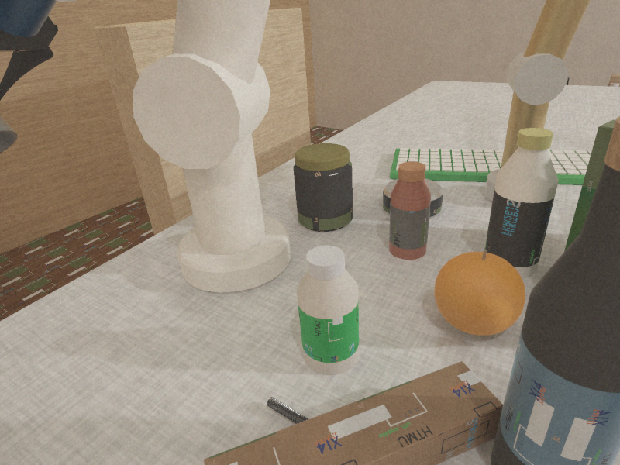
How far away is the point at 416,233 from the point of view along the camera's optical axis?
1.581ft

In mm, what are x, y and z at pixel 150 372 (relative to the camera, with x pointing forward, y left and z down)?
(372, 143, 126)

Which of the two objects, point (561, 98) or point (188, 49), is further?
point (561, 98)

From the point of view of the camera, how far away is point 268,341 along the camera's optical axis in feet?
1.298

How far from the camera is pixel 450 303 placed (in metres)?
0.361

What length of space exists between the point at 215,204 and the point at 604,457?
1.211 feet

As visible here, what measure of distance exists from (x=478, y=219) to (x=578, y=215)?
21.0 centimetres

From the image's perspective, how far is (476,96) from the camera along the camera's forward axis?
122.0 cm

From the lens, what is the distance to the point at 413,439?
261mm

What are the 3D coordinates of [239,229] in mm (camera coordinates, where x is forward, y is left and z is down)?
(459, 79, -4)

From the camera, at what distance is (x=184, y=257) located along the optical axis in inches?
18.60

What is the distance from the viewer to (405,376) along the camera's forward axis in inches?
13.72

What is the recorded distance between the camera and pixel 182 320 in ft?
1.413

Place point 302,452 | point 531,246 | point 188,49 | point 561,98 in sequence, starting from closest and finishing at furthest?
point 302,452
point 188,49
point 531,246
point 561,98

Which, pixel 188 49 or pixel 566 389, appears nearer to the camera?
pixel 566 389

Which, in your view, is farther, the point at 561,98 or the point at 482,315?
the point at 561,98

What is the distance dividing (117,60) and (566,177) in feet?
3.838

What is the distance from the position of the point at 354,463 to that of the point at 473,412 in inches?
3.44

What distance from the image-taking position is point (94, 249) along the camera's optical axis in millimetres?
2396

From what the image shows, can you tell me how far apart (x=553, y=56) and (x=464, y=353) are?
0.378m

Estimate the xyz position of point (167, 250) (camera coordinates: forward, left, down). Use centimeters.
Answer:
(55.8, 19.3, 2.5)

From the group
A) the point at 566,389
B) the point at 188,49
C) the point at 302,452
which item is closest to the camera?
the point at 566,389
